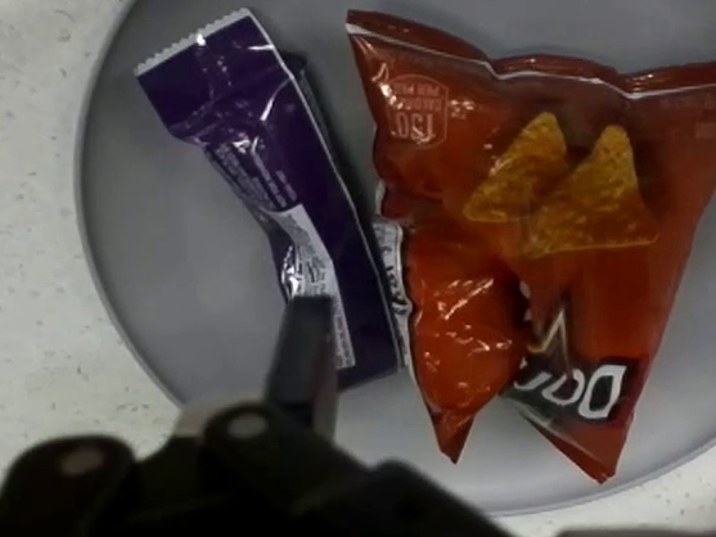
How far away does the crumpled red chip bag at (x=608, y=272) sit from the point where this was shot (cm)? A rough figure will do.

28 cm or so.

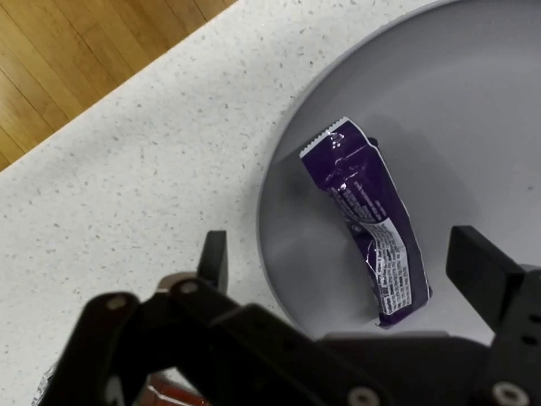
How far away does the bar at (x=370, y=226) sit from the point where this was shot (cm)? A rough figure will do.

24 cm or so.

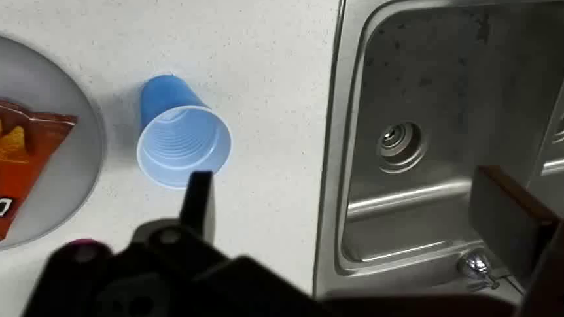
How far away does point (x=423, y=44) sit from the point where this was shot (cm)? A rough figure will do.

78 cm or so.

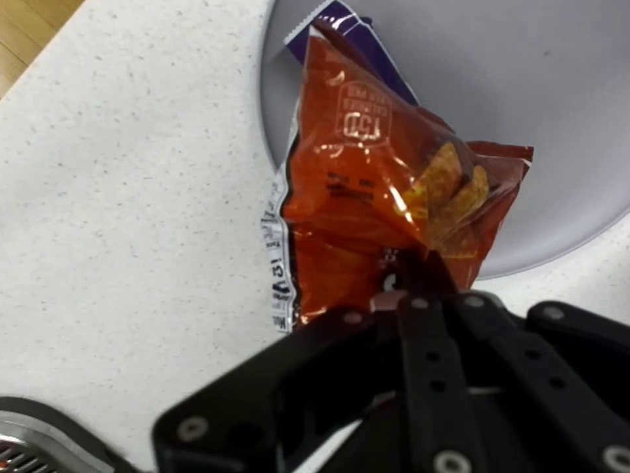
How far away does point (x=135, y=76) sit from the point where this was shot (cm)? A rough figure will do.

29 cm or so.

